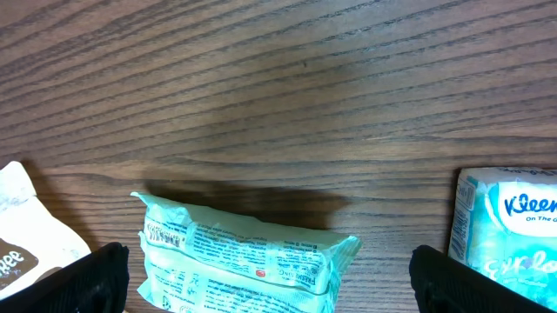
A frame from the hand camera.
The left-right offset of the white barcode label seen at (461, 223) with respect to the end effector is 0.092 m right.
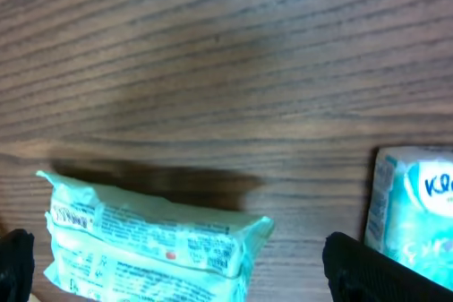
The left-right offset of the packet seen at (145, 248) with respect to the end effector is 0.021 m left.
